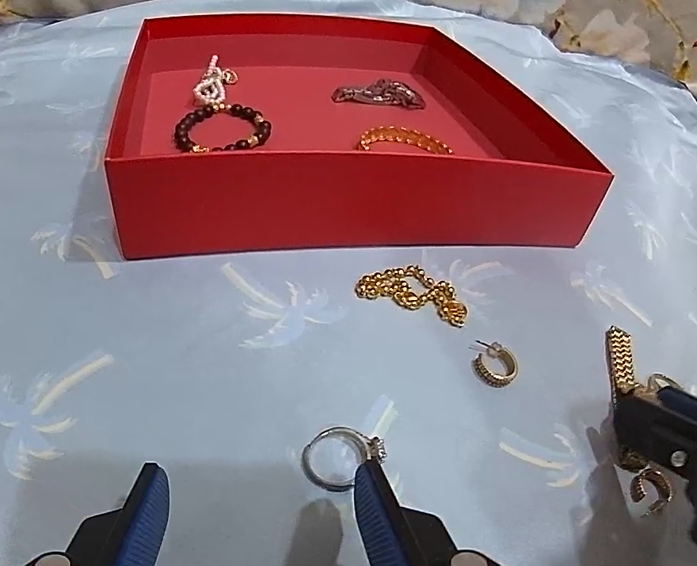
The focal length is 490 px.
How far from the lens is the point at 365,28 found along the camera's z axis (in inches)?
14.62

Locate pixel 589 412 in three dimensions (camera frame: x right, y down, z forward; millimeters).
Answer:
(99, 48, 175)

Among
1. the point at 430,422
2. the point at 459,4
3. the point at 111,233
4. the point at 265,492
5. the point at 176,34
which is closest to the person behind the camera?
the point at 265,492

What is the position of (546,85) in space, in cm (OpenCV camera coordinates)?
(19.8, -19.5, 42.2)

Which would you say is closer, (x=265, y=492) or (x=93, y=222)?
(x=265, y=492)

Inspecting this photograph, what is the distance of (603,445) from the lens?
0.165 m

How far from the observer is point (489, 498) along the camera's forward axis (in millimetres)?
141

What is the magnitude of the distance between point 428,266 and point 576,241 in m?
0.101

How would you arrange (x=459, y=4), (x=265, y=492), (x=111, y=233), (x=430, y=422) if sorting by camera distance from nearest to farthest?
(x=265, y=492)
(x=430, y=422)
(x=111, y=233)
(x=459, y=4)

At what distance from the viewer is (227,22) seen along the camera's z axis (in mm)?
337

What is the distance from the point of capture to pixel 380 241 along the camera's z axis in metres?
0.219

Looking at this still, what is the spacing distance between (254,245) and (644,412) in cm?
16.7

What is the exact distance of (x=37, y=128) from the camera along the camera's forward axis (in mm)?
270

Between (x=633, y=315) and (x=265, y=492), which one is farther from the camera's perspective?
(x=633, y=315)

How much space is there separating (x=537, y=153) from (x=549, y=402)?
0.563ft

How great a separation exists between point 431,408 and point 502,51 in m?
0.419

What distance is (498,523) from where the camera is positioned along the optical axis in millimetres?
135

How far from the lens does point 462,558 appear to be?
7.6 centimetres

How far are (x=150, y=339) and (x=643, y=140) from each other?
1.465 ft

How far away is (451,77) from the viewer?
369 millimetres

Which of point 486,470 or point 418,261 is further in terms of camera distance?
point 418,261

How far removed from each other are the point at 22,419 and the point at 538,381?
19.0 centimetres

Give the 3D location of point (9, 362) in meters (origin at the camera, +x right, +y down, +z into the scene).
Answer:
(-0.120, 0.026, 0.142)
